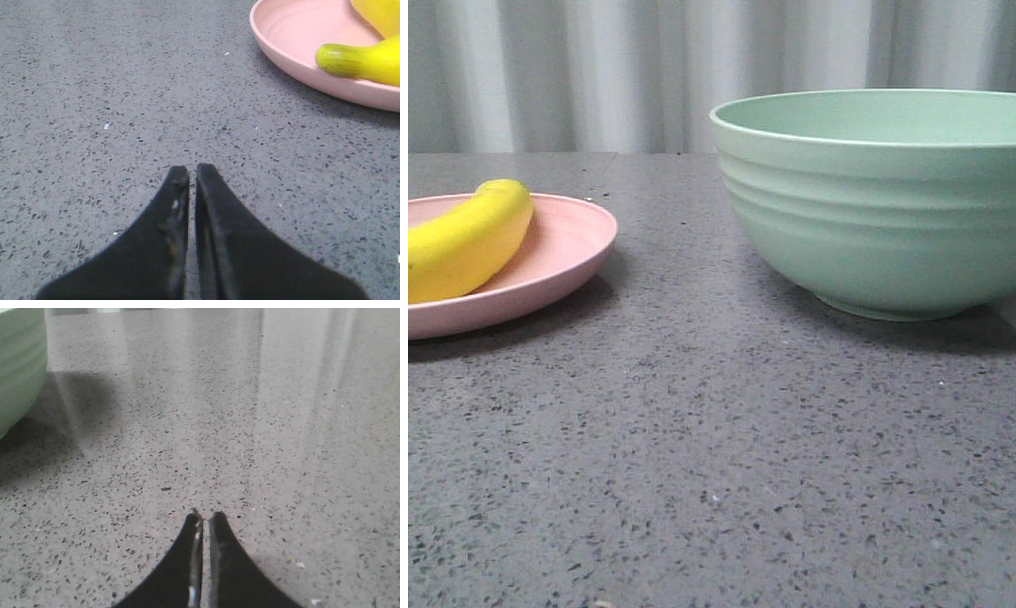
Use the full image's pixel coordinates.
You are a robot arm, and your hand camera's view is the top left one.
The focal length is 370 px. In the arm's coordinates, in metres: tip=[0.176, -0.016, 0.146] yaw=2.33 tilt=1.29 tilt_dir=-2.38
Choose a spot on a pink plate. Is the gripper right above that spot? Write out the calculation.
Pink plate: pixel (296, 21)
Going straight down, the gripper lands at: (185, 279)
Error right in the image ≈ 0.096 m
Error up in the image ≈ 0.230 m
Image right, in the arm's axes = (cos(yaw), sin(yaw)) = (cos(2.33), sin(2.33)) = (-0.688, 0.725)
Image up, in the arm's axes = (-sin(yaw), cos(yaw)) = (-0.725, -0.688)
Move = error right × image right + error up × image up = 0.096 × (-0.688, 0.725) + 0.230 × (-0.725, -0.688) = (-0.233, -0.089) m
New position = tip + move = (0.176, -0.016) + (-0.233, -0.089) = (-0.057, -0.105) m
Distance to move = √((-0.233)² + (-0.089)²) = 0.249 m
Lined up (within 0.02 m)? 0.249 ≥ 0.02, so no
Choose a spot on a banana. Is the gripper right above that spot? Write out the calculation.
Banana: pixel (394, 40)
Going straight down, the gripper lands at: (185, 279)
Error right in the image ≈ 0.114 m
Error up in the image ≈ 0.115 m
Image right, in the arm's axes = (cos(yaw), sin(yaw)) = (cos(2.33), sin(2.33)) = (-0.688, 0.725)
Image up, in the arm's axes = (-sin(yaw), cos(yaw)) = (-0.725, -0.688)
Move = error right × image right + error up × image up = 0.114 × (-0.688, 0.725) + 0.115 × (-0.725, -0.688) = (-0.162, 0.004) m
New position = tip + move = (0.176, -0.016) + (-0.162, 0.004) = (0.014, -0.012) m
Distance to move = √((-0.162)² + 0.004²) = 0.162 m
Lined up (within 0.02 m)? 0.162 ≥ 0.02, so no
